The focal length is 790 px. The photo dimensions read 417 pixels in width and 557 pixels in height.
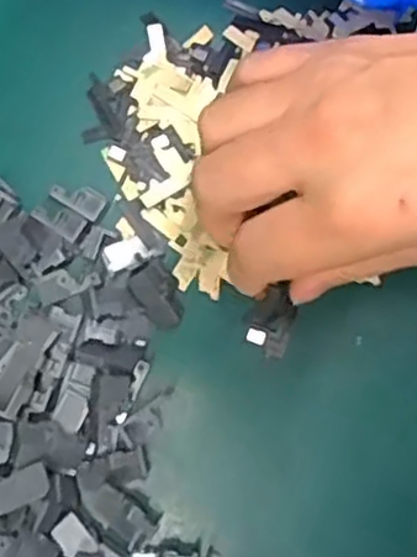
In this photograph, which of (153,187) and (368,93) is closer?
(368,93)

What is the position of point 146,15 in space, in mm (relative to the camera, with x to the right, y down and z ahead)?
(-24, -101, 290)

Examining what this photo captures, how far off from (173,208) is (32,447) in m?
0.091

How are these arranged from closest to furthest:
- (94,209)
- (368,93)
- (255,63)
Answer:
(368,93) → (255,63) → (94,209)

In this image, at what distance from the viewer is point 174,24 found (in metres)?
0.290

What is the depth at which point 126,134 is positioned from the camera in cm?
28.2

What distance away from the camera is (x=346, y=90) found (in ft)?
0.714

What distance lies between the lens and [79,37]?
28.8 centimetres

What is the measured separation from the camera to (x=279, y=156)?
221mm

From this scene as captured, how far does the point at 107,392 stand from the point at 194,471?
4.3 centimetres

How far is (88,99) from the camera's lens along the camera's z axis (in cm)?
28.6

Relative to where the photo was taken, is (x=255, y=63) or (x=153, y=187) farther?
(x=153, y=187)

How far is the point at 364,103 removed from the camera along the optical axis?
0.705ft

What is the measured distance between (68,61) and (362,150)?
13.0 centimetres

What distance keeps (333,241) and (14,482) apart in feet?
0.408

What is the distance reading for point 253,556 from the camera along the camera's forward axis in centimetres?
27.6

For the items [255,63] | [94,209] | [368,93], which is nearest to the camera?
[368,93]

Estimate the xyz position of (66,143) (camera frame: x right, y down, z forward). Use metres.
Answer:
(-0.052, -0.049, 0.283)

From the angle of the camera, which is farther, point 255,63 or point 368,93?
point 255,63

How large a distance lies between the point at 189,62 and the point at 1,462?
15.2cm

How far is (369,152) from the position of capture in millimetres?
209

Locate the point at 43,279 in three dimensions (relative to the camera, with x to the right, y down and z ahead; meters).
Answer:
(-0.056, 0.000, 0.270)
